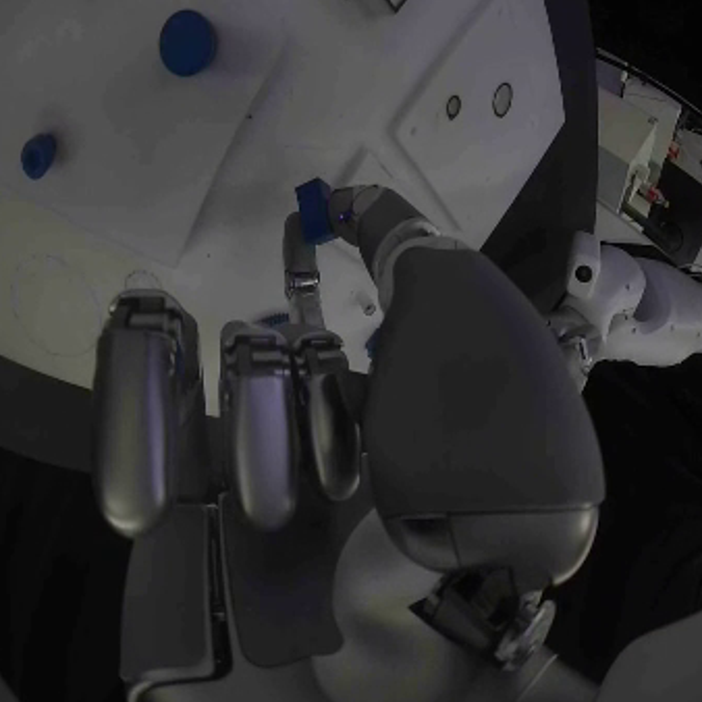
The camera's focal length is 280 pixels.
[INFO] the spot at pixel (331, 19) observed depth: 9.6 cm.
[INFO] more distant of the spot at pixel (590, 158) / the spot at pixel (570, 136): The spot at pixel (590, 158).
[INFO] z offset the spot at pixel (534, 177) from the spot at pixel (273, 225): 7.7 cm.
